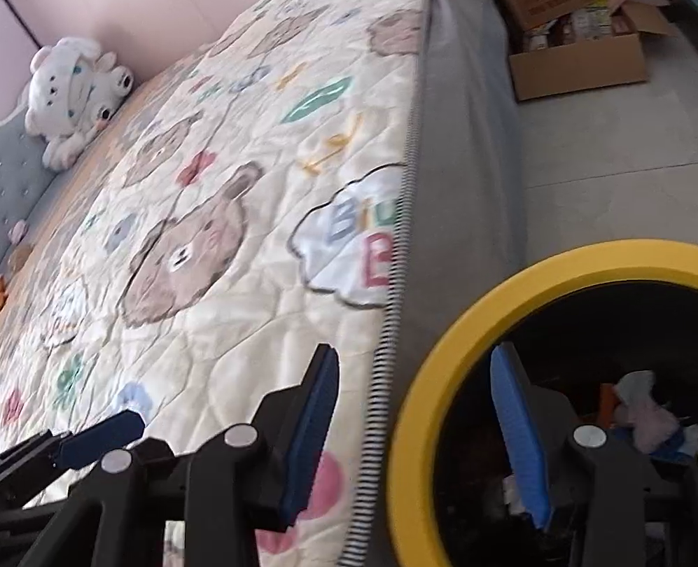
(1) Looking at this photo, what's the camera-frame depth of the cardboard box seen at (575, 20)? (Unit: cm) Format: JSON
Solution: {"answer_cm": 104.7}
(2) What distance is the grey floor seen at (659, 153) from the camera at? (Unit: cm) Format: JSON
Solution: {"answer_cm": 82.4}
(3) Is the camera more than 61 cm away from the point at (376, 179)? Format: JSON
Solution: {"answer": false}
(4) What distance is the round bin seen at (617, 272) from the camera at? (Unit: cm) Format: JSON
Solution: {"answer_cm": 23.4}
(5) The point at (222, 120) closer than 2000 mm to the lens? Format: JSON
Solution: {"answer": true}
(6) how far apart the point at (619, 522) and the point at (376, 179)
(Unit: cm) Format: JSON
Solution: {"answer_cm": 32.9}
